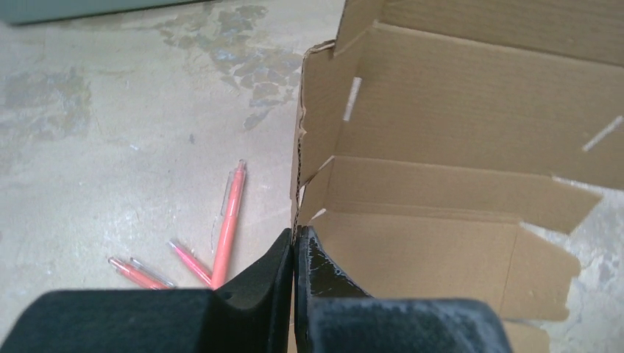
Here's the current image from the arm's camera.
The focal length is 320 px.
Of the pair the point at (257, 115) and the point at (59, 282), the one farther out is the point at (257, 115).
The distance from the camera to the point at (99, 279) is 26 cm.
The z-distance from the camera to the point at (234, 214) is 28 cm.
